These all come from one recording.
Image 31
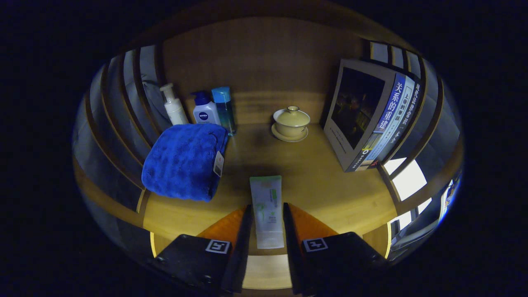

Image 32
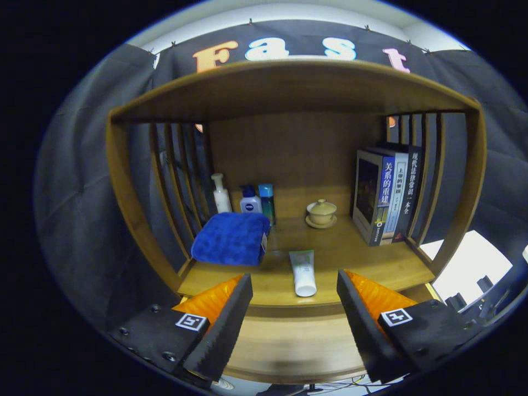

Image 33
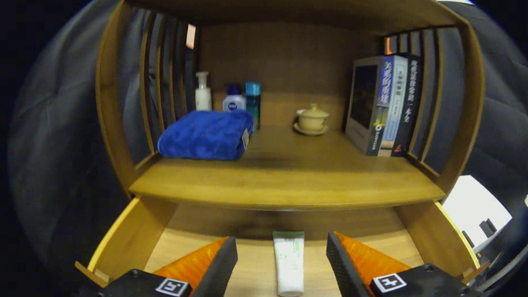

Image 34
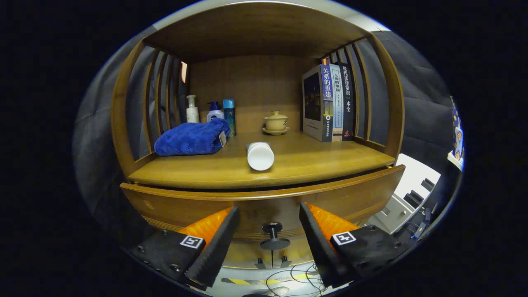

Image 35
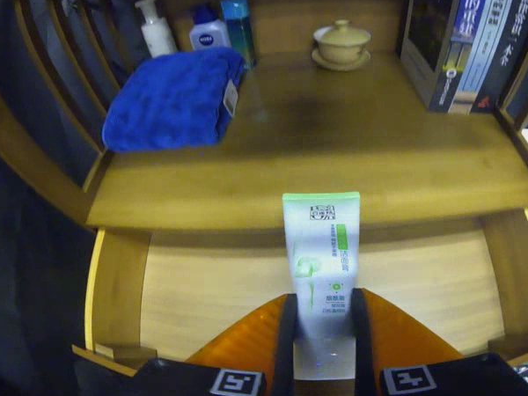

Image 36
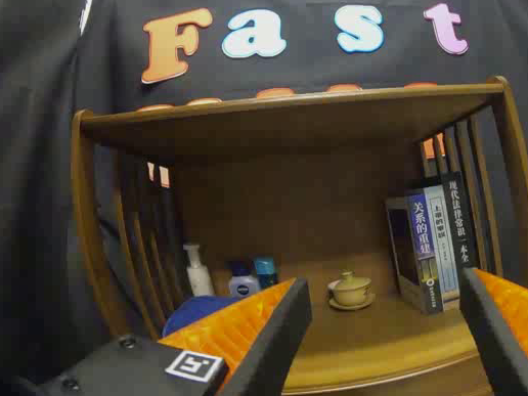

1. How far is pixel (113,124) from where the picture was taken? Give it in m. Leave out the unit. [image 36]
0.389
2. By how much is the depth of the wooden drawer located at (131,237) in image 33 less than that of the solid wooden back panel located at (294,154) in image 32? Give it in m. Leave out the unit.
0.302
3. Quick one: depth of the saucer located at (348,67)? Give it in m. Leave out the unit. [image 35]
0.378
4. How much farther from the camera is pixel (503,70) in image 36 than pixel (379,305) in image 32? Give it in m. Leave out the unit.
1.011
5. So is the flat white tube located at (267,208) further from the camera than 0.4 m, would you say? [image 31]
no
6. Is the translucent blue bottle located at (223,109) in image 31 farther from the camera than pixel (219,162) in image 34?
yes
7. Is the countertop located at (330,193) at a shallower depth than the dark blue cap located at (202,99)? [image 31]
yes
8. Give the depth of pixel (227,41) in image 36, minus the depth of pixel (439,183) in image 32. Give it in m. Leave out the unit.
0.927
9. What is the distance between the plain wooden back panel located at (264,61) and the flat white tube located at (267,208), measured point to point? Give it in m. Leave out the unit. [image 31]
0.338
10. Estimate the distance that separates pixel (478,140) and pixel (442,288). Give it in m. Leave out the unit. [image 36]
0.289
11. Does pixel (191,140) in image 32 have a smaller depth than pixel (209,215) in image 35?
no
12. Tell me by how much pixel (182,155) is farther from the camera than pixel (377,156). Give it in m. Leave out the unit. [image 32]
0.077
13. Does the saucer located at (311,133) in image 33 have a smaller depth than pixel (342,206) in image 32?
yes
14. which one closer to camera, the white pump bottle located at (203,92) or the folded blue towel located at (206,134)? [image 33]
folded blue towel
